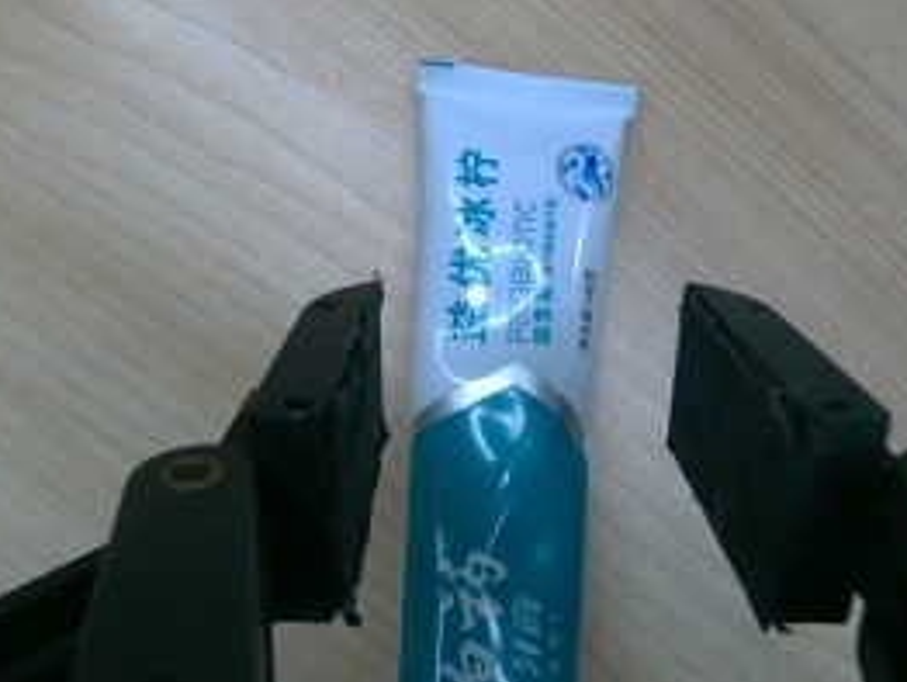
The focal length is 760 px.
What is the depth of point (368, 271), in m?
0.160
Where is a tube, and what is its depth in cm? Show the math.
Pixel: (514, 399)
Endpoints: (412, 383), (592, 390)
Size in the image = √((592 − 412)² + (390 − 383)²) = 180 px
Actual size ≈ 3.5 cm
Distance from the camera = focal length × actual size ÷ size in the image = 760 × 3.5 ÷ 180 = 14.8 cm
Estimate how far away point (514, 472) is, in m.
0.137
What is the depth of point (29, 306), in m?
0.157
